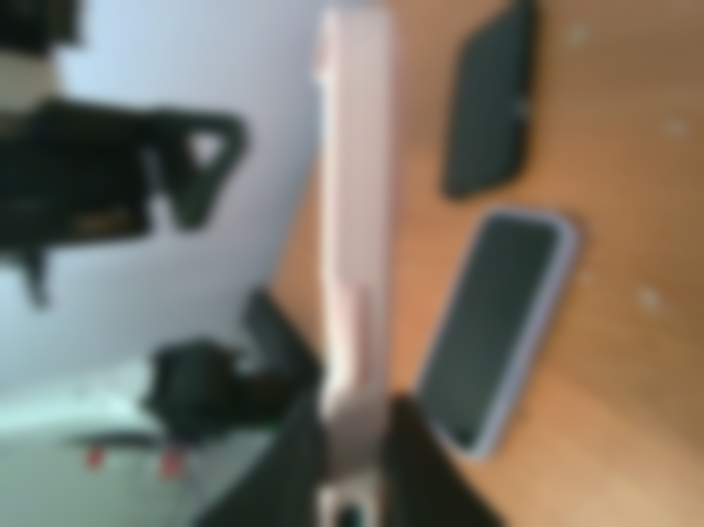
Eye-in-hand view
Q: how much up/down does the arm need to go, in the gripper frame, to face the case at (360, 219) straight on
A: up: 4.7cm
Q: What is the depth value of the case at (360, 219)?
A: 6.9cm
